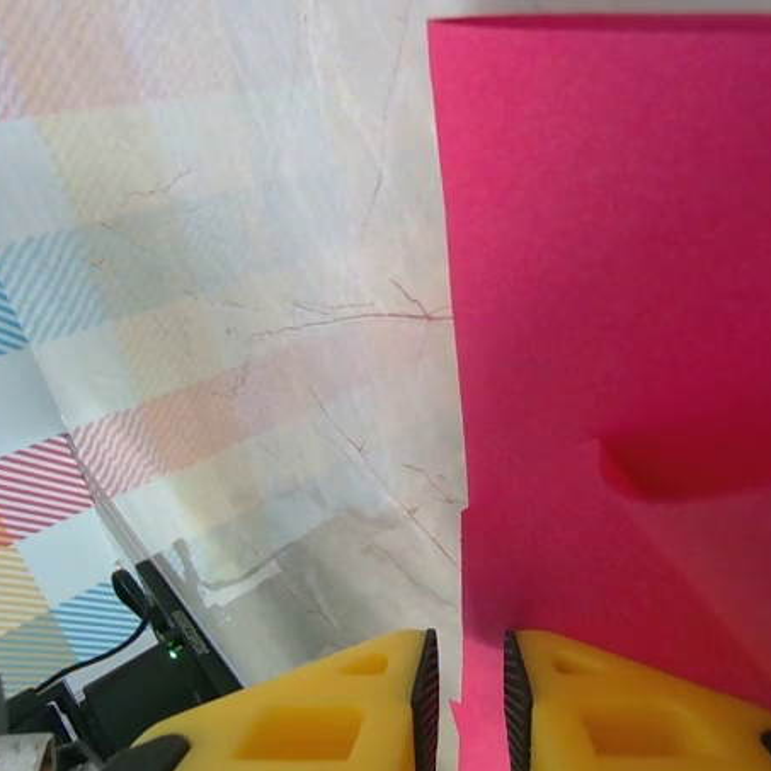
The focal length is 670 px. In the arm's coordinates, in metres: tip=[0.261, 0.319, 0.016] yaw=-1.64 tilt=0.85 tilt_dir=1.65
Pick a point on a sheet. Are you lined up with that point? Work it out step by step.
Sheet: at (725, 254)
Spot straight below the gripper: (505, 637)
Offset right in the image ~ 0.021 m
Offset up in the image ~ 0.063 m
Image right, in the arm's axes = (cos(yaw), sin(yaw)) = (cos(-1.64), sin(-1.64)) = (-0.069, -0.998)
Image up, in the arm's axes = (-sin(yaw), cos(yaw)) = (0.998, -0.069)
Move = offset right * image right + offset up * image up = 0.021 * (-0.069, -0.998) + 0.063 * (0.998, -0.069) = (0.061, -0.025) m
Target = tip + move = (0.261, 0.319) + (0.061, -0.025) = (0.322, 0.294) m
Distance to move = sqrt(0.061**2 + (-0.025)**2) = 0.066 m
Lined up (within 0.02 m)? 0.066 >= 0.02, so no
